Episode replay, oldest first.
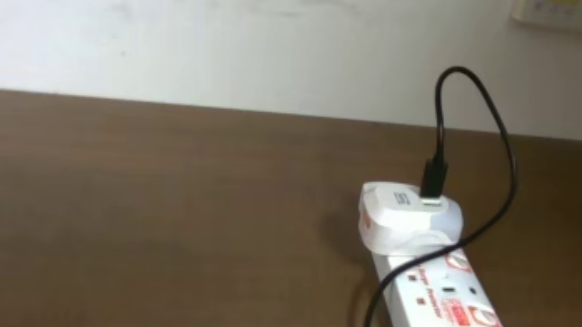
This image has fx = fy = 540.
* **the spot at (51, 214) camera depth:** 41.5 centimeters
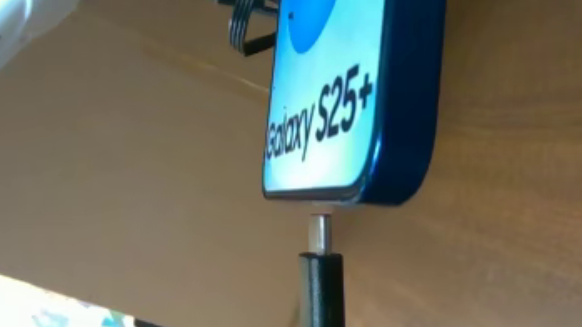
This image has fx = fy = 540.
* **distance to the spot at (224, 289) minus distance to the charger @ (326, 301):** 76.8 centimeters
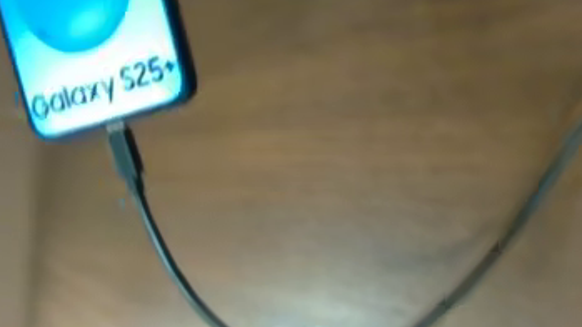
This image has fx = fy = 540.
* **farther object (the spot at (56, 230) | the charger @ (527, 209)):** The spot at (56, 230)
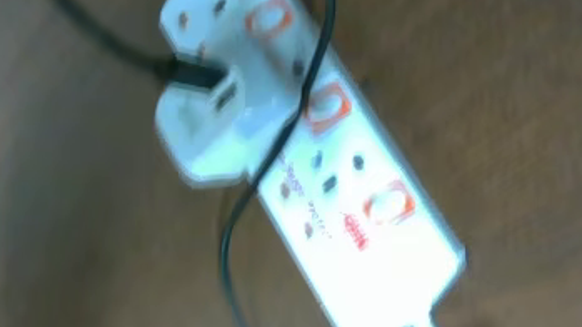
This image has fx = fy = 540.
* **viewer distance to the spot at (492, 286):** 24.4 centimeters
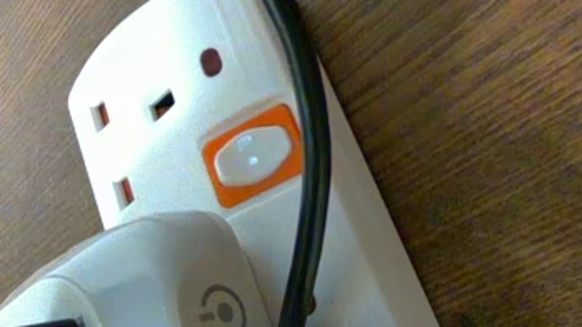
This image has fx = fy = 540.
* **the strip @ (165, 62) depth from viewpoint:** 13.2 centimeters
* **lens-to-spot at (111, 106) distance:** 14.4 centimeters
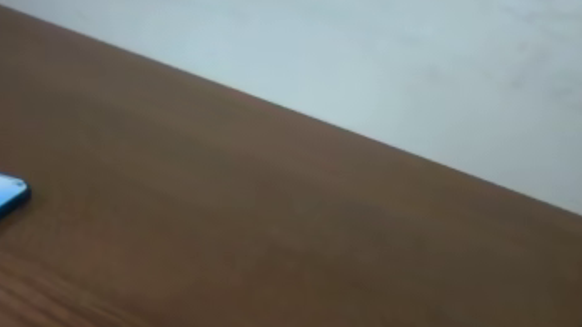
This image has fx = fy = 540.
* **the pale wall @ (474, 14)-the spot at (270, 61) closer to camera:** The pale wall @ (474, 14)
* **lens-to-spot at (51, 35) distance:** 72.4 centimeters
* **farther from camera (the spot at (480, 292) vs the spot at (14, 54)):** The spot at (14, 54)
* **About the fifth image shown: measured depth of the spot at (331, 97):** 12.5 centimeters
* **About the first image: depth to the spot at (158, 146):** 53.3 centimeters
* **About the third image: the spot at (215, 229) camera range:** 43.7 centimeters
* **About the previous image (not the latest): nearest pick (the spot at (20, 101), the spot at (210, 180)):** The spot at (210, 180)
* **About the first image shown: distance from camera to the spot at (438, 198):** 38.3 centimeters
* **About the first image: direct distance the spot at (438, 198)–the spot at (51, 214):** 28.7 centimeters
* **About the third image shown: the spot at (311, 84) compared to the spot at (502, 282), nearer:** The spot at (502, 282)
